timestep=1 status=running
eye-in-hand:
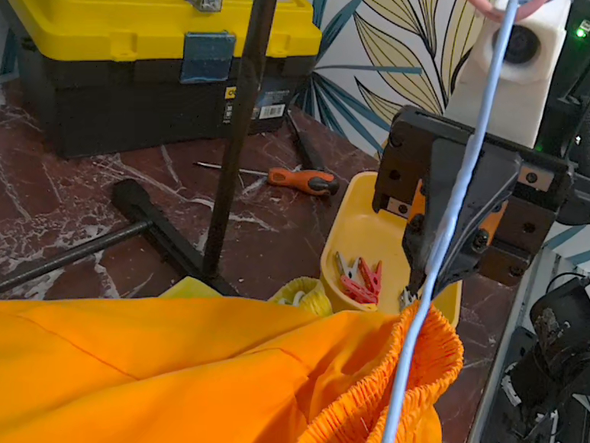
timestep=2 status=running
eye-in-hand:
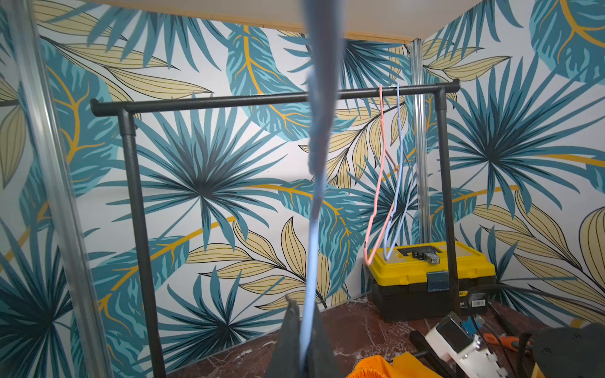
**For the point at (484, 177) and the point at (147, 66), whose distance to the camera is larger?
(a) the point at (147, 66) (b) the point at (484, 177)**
b

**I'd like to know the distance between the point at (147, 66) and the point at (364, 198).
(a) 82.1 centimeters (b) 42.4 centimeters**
a

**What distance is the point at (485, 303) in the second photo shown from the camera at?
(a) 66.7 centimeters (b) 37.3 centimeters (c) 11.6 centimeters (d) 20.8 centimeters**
a

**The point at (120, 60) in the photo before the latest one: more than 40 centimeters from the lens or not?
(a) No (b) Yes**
b

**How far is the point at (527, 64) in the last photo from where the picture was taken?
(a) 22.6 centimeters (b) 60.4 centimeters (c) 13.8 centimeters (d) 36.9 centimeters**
b

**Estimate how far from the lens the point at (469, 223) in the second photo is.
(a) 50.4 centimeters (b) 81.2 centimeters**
b

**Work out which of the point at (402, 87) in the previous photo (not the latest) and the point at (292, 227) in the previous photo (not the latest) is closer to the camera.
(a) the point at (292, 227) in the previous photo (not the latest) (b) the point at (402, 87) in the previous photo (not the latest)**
a

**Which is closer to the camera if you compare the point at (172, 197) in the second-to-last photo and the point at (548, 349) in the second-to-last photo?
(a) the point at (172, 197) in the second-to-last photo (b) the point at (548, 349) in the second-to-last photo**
b

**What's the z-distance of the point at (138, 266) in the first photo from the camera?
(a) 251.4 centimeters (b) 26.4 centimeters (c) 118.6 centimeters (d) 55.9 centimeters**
d

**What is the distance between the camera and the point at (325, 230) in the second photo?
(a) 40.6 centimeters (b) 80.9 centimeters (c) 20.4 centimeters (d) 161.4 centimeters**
b

